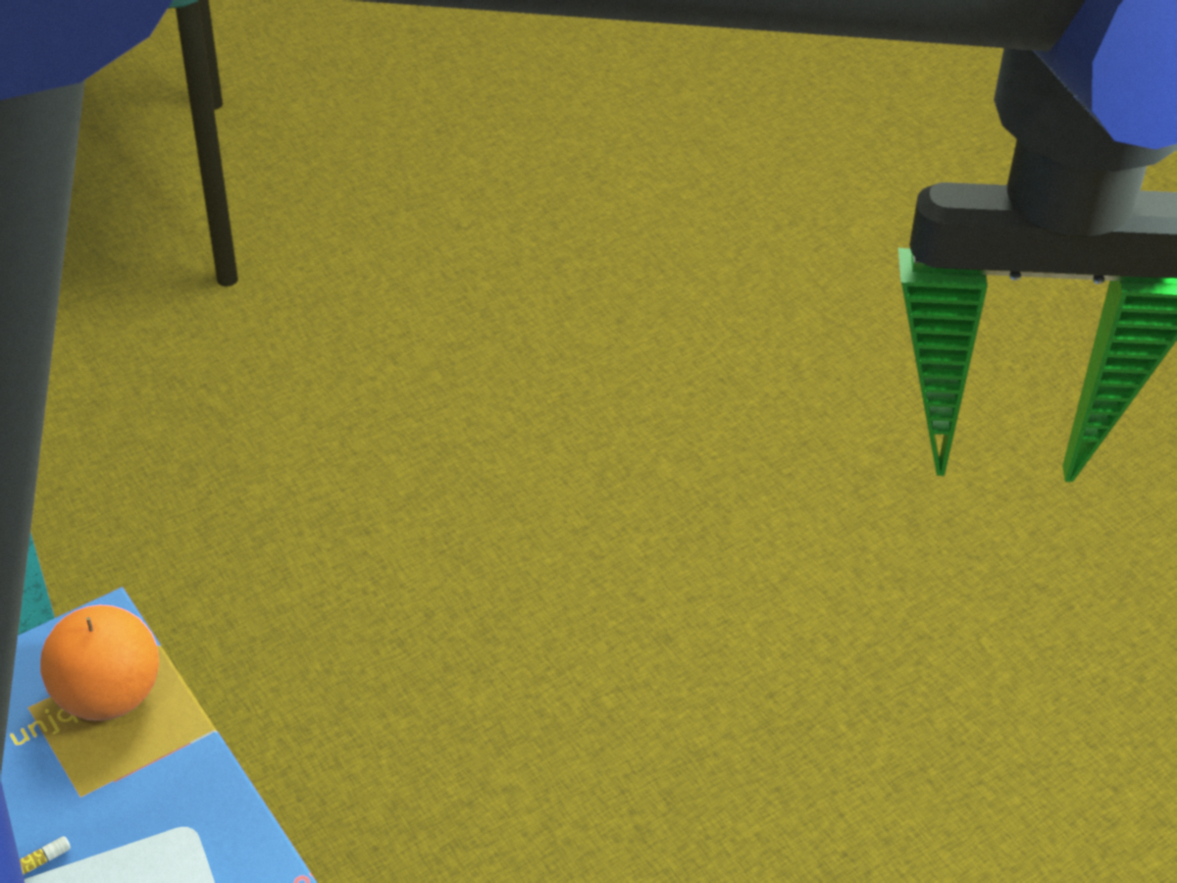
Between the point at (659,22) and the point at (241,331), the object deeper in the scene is the point at (241,331).
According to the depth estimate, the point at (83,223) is 2.60 meters from the camera.
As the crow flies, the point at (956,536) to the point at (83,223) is 1.23 meters.
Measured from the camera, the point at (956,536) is 2.26 meters away.
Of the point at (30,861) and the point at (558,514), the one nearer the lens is the point at (30,861).
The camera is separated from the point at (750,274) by 2.56 meters.
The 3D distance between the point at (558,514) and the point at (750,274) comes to 0.50 meters.
